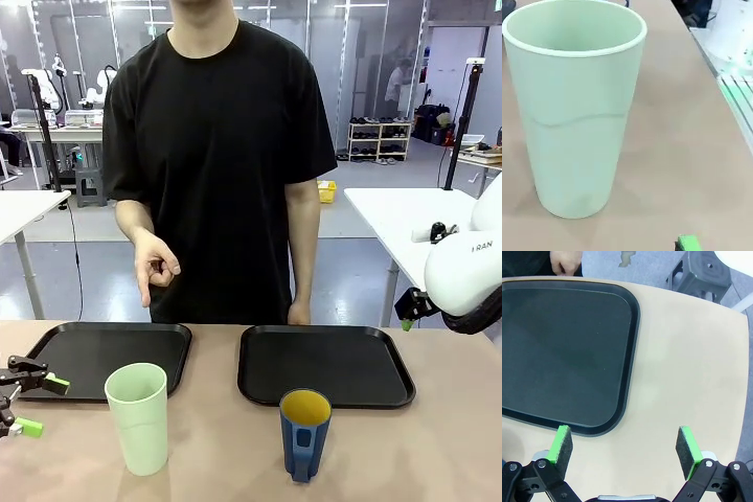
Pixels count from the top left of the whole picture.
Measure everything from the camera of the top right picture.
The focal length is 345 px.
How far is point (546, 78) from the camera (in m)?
0.186
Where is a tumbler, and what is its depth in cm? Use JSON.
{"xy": [572, 104], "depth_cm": 19.6}
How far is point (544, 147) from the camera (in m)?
0.233
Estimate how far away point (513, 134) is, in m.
0.363
